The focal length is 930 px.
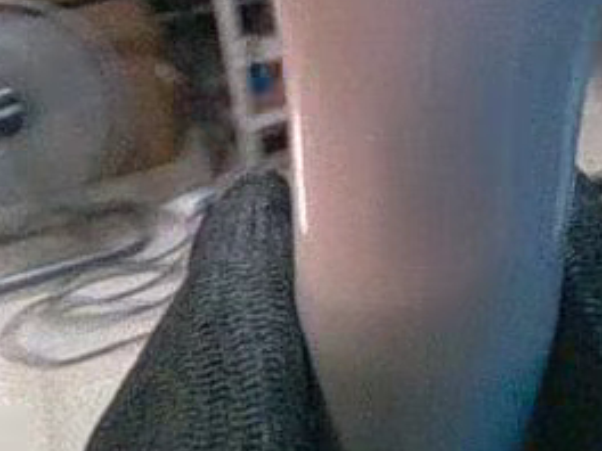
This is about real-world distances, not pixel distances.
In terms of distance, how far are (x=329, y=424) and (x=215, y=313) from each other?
11mm

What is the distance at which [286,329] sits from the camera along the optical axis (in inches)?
2.63

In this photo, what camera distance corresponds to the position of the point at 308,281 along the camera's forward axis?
0.066 metres

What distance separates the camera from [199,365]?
0.063m

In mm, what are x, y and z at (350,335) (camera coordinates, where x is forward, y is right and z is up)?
(64, 3, -8)

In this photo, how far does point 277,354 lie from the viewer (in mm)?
65

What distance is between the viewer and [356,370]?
65 mm

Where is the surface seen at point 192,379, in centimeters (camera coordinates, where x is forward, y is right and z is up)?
(6.3, -0.7, -1.0)

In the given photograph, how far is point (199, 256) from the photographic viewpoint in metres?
0.076

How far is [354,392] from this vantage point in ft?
0.217

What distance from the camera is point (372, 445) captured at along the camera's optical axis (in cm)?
6.8

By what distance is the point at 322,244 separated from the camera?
0.063 metres

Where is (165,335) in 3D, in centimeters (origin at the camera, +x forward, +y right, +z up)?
(6.9, -1.0, -0.8)
